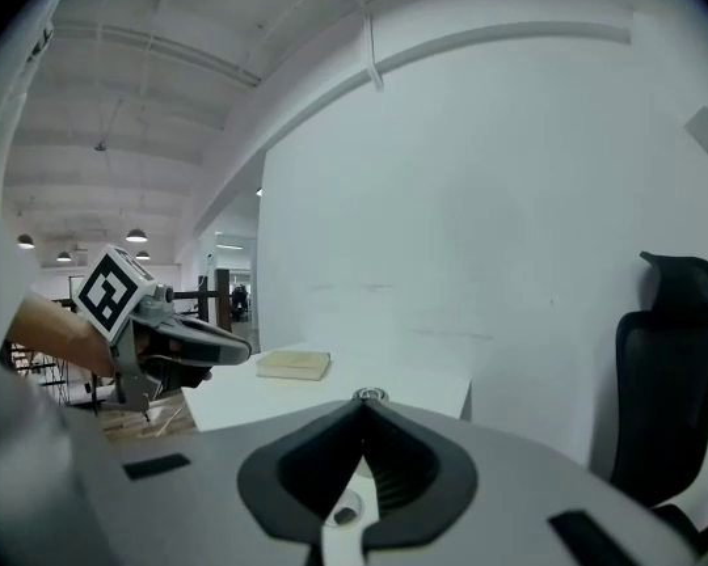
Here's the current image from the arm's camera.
Q1. If I drew a straight line from the spot at 320,330 to the spot at 497,163, how long would it be in inches? Number only.
A1. 39.0

Q2. Can you tell if the spot at 434,313 is more than 40 in away from the camera? (Y/N)
A2. N

Q3. Compare the depth of the spot at 248,226 and the spot at 497,163. Which is farther?
A3. spot at 248,226

Q4. Can you tell how far the spot at 320,330 is from the camera in inches? Number only.
A4. 37.5

Q5. How far off is the spot at 196,358 from whoever took this picture in inches? Number only.
A5. 5.5

Q6. How far apart are the spot at 196,358 and the spot at 417,287 in real space, point to point in inches? Number only.
A6. 24.8

Q7. Is the spot at 417,287 set back farther from the camera than the spot at 456,396? (Y/N)
A7. Y

Q8. How far is the spot at 248,226 to the spot at 434,313 in inches? Number only.
A8. 203.7

